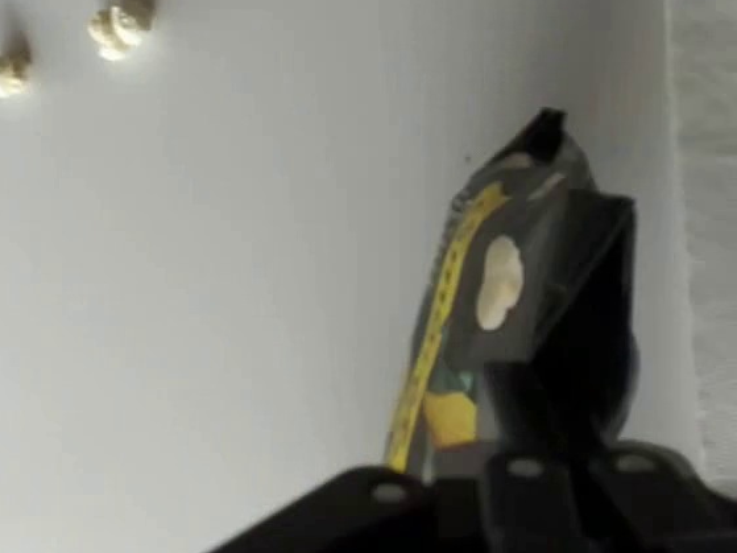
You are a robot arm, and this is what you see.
Please estimate how far point (608, 3) lies from point (303, 268).
A. 0.094 m
B. 0.137 m
B
How far into the scene is point (516, 541), counting from the camera?
A. 0.103 m
B. 0.057 m
A
Which is nearer to the camera, would you say: point (659, 41) or point (71, 302)?
A. point (659, 41)
B. point (71, 302)
A
camera to point (303, 268) distance pls
A. 0.688 m
B. 0.354 m
B
what is distance of point (626, 184) to the camera
A. 0.323 m
B. 0.705 m
C. 0.068 m
D. 0.148 m
A
Going by depth from the camera, is point (608, 3) the nearer one relative to point (284, 481)?
A. Yes
B. No
A
Give the 3D distance separating point (516, 541) and point (71, 302).
A. 1.157 m
B. 0.596 m
C. 0.307 m
C
